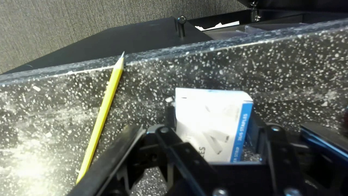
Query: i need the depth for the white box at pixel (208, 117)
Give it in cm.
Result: 15.4 cm
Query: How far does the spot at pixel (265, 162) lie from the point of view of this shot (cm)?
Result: 10.1 cm
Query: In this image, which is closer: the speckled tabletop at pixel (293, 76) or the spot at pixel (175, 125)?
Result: the spot at pixel (175, 125)
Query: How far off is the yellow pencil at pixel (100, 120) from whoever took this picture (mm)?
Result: 183 mm
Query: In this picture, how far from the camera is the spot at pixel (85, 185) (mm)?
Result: 80 mm
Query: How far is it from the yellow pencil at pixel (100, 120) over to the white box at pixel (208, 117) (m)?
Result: 0.098 m
